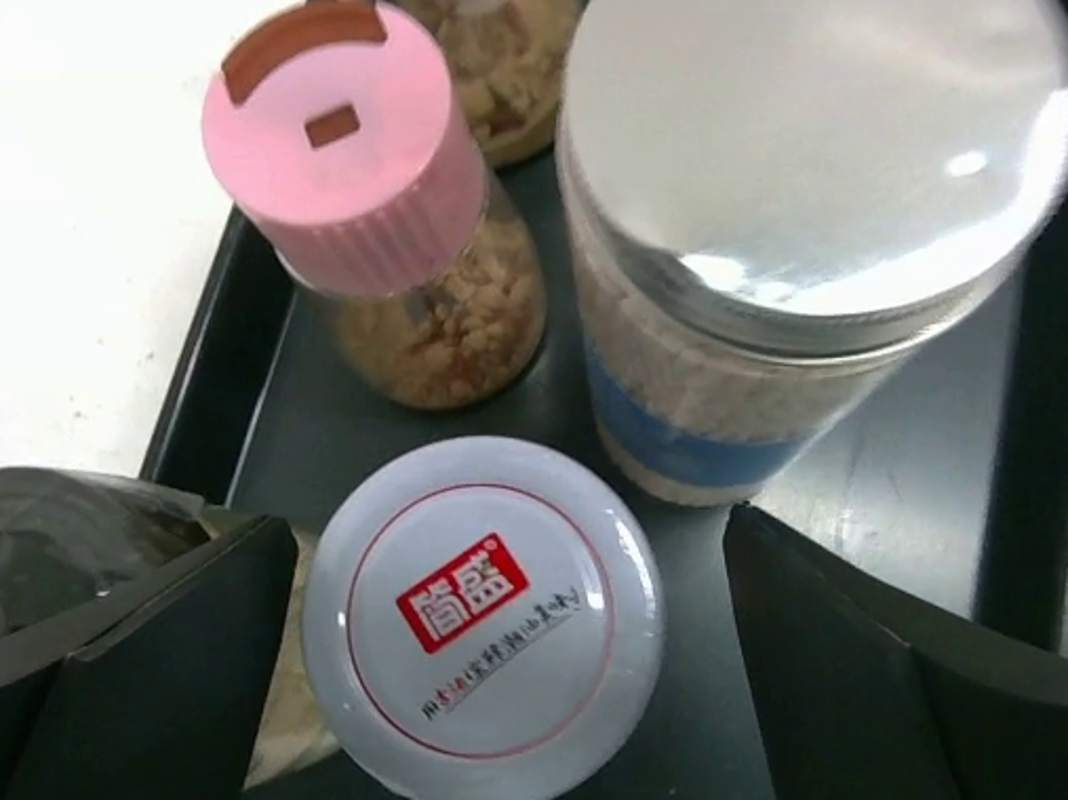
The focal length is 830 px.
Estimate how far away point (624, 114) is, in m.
0.094
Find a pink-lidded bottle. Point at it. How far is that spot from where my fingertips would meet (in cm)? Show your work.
Where the fingertips would meet: pixel (506, 531), depth ≈ 14.9 cm
Pink-lidded bottle: pixel (335, 133), depth ≈ 14.6 cm
Forward = object depth − fingertip depth = 14.6 − 14.9 = -0.3 cm
Right of the fingertips ≈ -3.0 cm
Down from the fingertips ≈ -7.1 cm
Distance = √(forward² + right² + down²) = √((-0.3)² + (-3.0)² + (-7.1)²) = 7.7 cm
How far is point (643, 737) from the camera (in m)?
0.219
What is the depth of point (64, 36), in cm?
28.8
